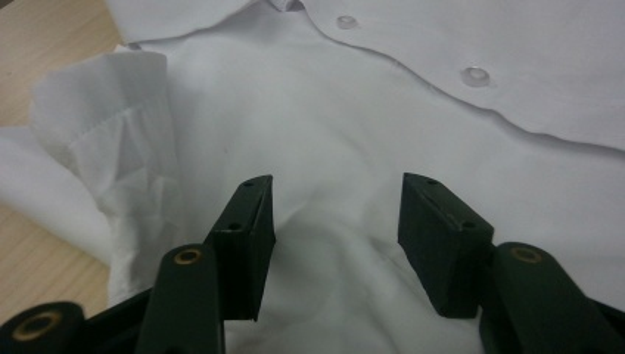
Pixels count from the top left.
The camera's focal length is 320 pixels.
Operator: Tell me how far into the scene the point at (x=302, y=62) sits, measured from the camera. Tell me briefly.
Robot: Roughly 15.3 cm.
Operator: Estimate depth: the point at (x=450, y=244). Tell me briefly.
Robot: Maybe 7.0 cm.
Operator: which is deeper the point at (x=274, y=275) or the point at (x=448, y=227)
Answer in a sentence.
Robot: The point at (x=274, y=275) sits farther back.
Operator: What's the z-distance of the point at (x=299, y=130) from the camera? Tell me briefly.
Robot: About 12.4 cm from the camera.
Operator: How far would I have to move to get from the point at (x=344, y=74) to the folded-in sleeve at (x=111, y=133) in a straight line? Tell me briefly.
Robot: Approximately 9.7 cm.
Operator: Is the folded-in sleeve at (x=111, y=133) more distant from the camera than 16 cm?
Robot: no
Operator: If I drew a straight line from the point at (x=299, y=130) to the point at (x=117, y=189), how long would it be? Tell me briefly.
Robot: ~6.7 cm
Operator: What's the range from the camera to the point at (x=344, y=74)? Tell me briefly.
Robot: About 14.2 cm from the camera.
